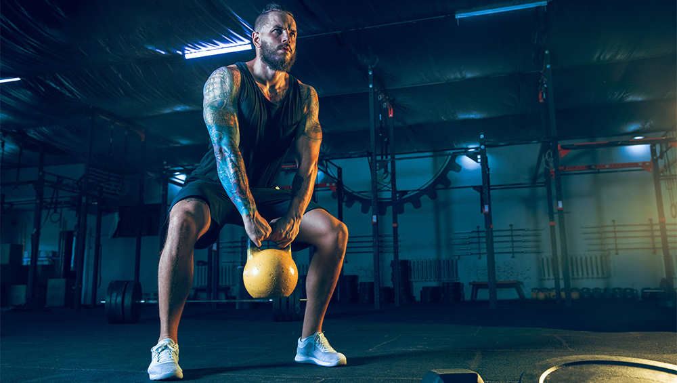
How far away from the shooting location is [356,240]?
29.8ft

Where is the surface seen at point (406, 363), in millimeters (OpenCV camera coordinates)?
(235, 592, 1617)

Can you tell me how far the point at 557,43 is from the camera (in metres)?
5.28

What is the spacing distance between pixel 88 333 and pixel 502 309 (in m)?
4.08

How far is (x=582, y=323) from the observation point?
10.5 feet

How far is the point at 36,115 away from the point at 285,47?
6.74 meters

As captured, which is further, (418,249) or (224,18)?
(418,249)

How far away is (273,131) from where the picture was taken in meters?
1.74

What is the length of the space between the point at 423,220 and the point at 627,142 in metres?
4.11

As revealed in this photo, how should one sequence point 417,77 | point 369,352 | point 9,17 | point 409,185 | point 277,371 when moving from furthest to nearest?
point 409,185, point 417,77, point 9,17, point 369,352, point 277,371

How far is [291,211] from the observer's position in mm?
1601

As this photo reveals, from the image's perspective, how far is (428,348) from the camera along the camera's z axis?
203cm

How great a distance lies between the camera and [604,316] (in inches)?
148

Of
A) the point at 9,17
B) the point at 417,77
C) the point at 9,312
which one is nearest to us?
the point at 9,17

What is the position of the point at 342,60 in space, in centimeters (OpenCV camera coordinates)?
(5, -158, 565)

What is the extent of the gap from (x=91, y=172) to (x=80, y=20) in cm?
373

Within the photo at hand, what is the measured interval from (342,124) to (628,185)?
5.06 meters

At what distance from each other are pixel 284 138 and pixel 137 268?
21.3 ft

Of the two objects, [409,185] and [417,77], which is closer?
[417,77]

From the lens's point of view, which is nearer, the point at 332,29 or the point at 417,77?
the point at 332,29

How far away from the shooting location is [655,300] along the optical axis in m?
6.35

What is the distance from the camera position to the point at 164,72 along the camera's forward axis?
5.64 meters

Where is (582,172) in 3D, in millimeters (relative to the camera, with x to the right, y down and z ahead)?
(4247, -330, 8148)
